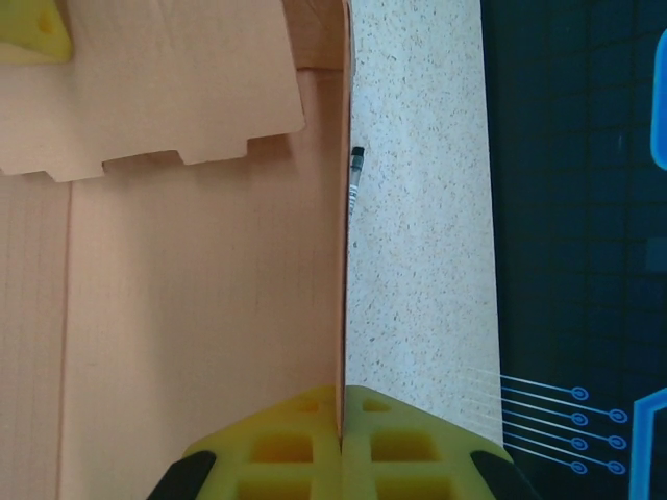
**Could you estimate how far pixel (30, 476) is from the camera? Answer in inches. Reply in plain English.**
I'd estimate 5.3 in.

**Work out how far pixel (392, 218) is from the camera's viewpoint. Answer in inches. Reply in plain English.**
Estimated at 11.9 in.

**Compare pixel (75, 268) with pixel (576, 463): which one is closer to the camera? Reply in plain English.**
Pretty sure it's pixel (75, 268).

**In terms of distance from the camera, does pixel (364, 138) exceed pixel (569, 143)? Answer yes or no.**
No

**Please tell me the depth of pixel (450, 408) as seen from the camera. Answer in inches. Reply in plain English.**
It's 16.0 in away.

